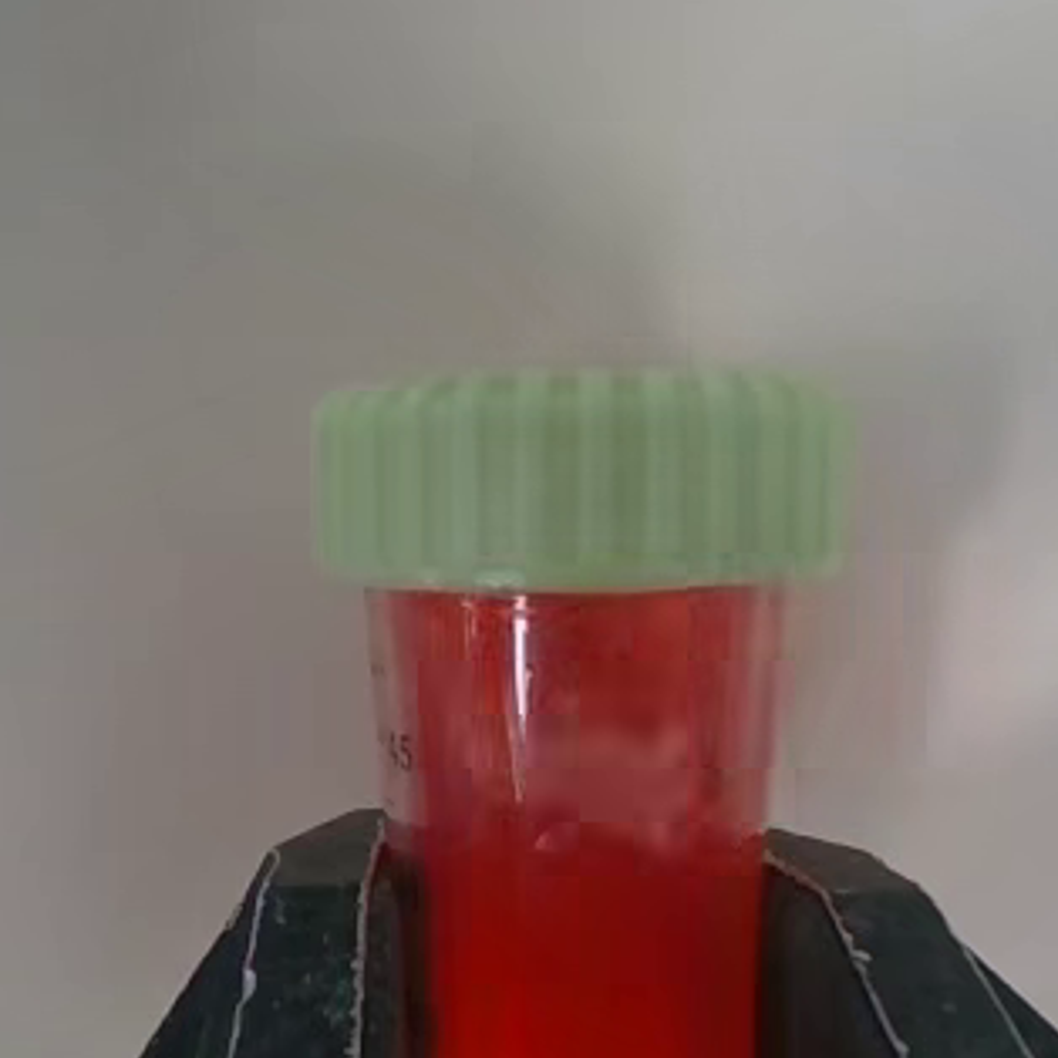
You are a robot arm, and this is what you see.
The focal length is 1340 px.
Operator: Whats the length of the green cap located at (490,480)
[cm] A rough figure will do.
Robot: 3 cm end to end.
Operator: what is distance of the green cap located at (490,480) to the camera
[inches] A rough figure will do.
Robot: Around 3 in.
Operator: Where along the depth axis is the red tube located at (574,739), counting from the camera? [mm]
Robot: The red tube located at (574,739) sits about 78 mm away.
